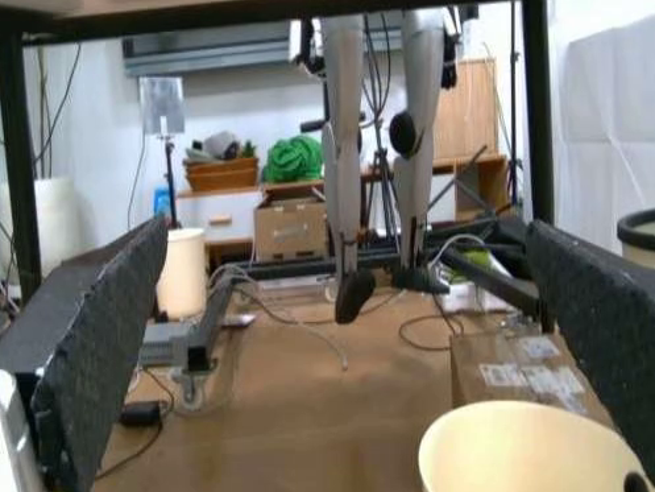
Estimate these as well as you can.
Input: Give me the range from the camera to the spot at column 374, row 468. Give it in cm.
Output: about 89 cm
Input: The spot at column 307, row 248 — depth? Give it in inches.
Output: about 82 in
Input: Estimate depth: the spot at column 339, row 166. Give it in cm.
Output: about 107 cm
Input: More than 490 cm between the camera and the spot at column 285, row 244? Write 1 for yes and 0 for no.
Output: 0
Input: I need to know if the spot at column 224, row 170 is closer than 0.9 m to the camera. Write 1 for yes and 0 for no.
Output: 0
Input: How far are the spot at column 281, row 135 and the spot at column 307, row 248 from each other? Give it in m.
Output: about 0.68 m
